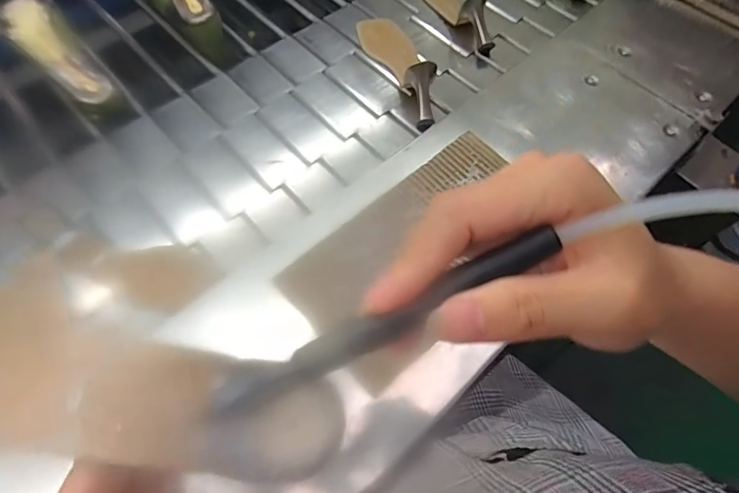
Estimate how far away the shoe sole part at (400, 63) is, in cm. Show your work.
Opposite edges: (361, 20), (433, 124)
Actual span ≈ 18.7 cm
Apparent span = sqrt((433 - 361)^2 + (124 - 20)^2) = 126 px
Focal length ≈ 450 px
Depth = focal length * actual span / apparent span = 450 * 18.7 / 126 = 66.8 cm
